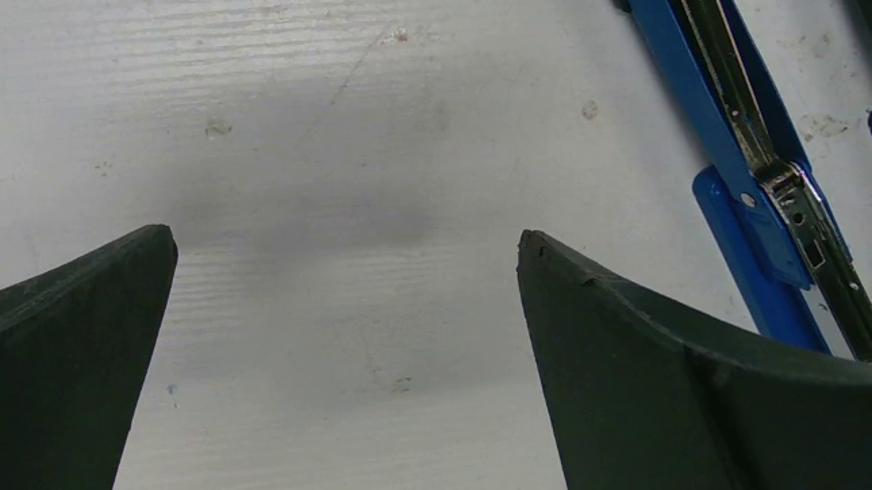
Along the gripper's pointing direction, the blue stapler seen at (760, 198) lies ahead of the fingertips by 1.7 inches.
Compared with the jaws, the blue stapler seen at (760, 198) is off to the right.
